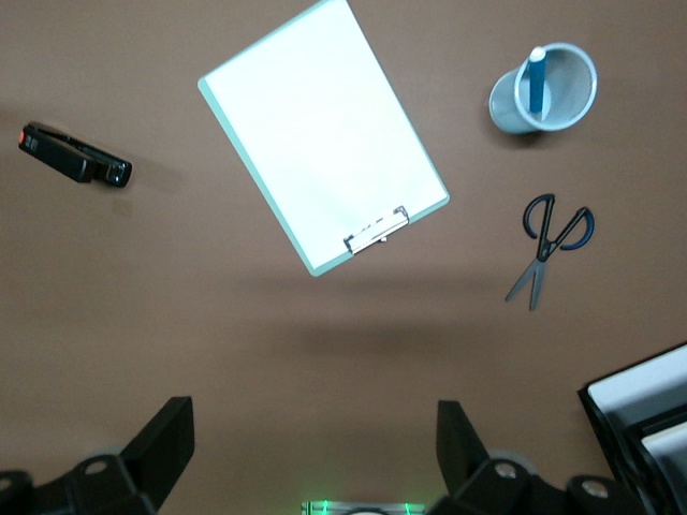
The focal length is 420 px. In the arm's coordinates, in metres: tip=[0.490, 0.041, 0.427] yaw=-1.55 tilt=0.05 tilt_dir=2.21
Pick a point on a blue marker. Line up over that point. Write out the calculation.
Blue marker: pixel (538, 58)
Going straight down, the gripper lands at: (346, 258)
Error right in the picture ≈ 0.207 m
Error up in the picture ≈ 0.226 m
Picture right, in the arm's axes = (cos(yaw), sin(yaw)) = (cos(-1.55), sin(-1.55)) = (0.021, -1.000)
Picture up, in the arm's axes = (-sin(yaw), cos(yaw)) = (1.000, 0.021)
Move = error right × picture right + error up × picture up = 0.207 × (0.021, -1.000) + 0.226 × (1.000, 0.021) = (0.230, -0.202) m
New position = tip + move = (0.490, 0.041) + (0.230, -0.202) = (0.720, -0.161) m
Distance to move = √(0.230² + (-0.202)²) = 0.306 m
Already lined up (within 0.02 m)? 0.306 ≥ 0.02, so no
